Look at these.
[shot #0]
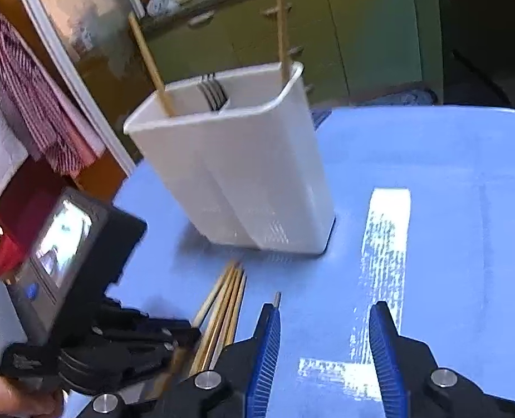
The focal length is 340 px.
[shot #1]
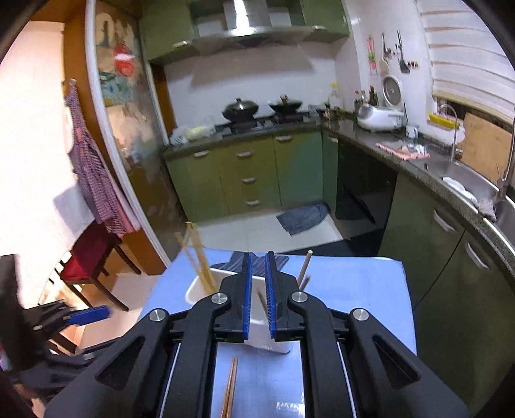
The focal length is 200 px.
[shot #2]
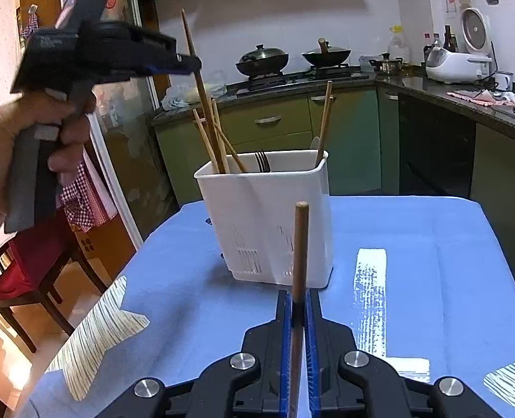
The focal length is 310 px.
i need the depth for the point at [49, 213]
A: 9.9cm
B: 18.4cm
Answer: B
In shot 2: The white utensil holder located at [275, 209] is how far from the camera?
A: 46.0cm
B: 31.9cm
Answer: B
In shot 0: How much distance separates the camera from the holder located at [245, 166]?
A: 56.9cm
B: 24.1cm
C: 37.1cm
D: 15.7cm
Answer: B
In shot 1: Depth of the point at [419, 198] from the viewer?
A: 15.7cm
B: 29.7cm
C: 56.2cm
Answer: C
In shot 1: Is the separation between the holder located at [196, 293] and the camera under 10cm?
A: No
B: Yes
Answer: A
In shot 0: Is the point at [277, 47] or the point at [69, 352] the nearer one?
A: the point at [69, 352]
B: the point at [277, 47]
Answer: A
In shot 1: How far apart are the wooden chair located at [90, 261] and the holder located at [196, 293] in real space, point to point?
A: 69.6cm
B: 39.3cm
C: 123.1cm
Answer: C
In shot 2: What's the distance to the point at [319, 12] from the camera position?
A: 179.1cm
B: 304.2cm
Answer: A
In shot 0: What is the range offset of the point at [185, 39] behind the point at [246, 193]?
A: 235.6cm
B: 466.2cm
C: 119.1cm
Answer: C
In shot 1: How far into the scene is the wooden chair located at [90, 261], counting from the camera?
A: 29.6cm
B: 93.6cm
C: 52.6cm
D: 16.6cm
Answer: B
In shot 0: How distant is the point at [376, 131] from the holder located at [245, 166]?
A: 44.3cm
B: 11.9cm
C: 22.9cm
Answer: C
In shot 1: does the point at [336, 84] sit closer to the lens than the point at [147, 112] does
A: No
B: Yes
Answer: A
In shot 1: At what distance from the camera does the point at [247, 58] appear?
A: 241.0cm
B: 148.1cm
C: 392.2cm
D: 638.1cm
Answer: B
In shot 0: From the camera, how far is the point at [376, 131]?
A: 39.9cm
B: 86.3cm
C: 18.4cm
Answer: A
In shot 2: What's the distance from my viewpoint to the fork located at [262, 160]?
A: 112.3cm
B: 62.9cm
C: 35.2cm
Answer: C
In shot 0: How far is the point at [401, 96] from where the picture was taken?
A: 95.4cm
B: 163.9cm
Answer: B
